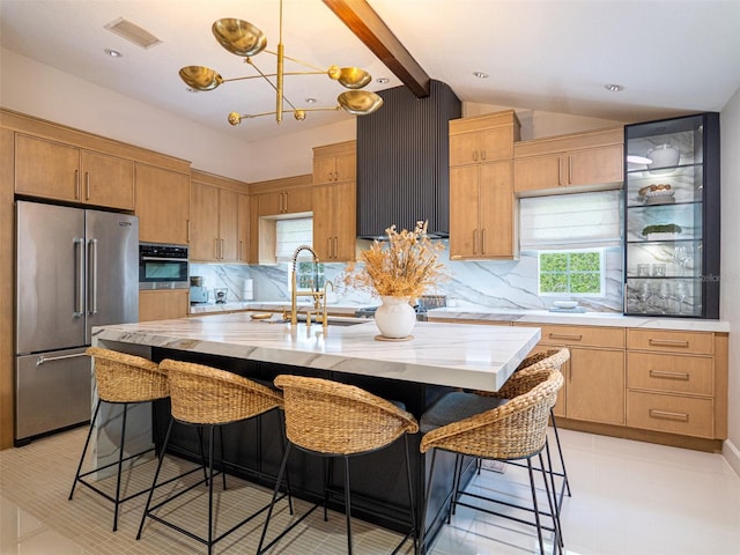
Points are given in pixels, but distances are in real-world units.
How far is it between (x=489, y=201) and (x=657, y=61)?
159 centimetres

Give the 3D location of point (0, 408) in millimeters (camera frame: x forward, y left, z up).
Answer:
(3002, 2651, -942)

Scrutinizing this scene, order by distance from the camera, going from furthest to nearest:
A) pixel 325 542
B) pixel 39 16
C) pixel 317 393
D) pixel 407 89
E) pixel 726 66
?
1. pixel 407 89
2. pixel 39 16
3. pixel 726 66
4. pixel 325 542
5. pixel 317 393

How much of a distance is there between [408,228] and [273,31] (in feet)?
6.73

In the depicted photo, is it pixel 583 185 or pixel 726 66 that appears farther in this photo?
pixel 583 185

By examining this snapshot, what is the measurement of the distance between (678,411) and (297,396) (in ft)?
9.50

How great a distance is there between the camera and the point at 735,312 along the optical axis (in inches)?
107

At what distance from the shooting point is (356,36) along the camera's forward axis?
305 centimetres

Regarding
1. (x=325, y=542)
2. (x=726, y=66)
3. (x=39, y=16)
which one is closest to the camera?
(x=325, y=542)

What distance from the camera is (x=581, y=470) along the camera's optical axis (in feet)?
8.81

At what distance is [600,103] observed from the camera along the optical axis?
11.0 feet

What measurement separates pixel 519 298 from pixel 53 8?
439 cm

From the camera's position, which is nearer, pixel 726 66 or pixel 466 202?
pixel 726 66

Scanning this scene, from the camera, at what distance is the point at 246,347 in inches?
73.1

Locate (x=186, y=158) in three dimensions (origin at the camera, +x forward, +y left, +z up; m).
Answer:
(5.01, 2.19, 1.42)

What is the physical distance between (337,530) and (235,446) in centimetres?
83

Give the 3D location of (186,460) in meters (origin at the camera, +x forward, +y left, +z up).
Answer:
(2.76, 1.21, -1.21)

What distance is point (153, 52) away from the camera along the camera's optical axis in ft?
11.4

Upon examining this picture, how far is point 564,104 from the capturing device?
362 cm

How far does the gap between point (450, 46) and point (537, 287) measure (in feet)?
7.50

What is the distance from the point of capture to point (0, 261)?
119 inches

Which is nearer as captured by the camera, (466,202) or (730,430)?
(730,430)

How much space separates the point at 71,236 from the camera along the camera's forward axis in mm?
3332
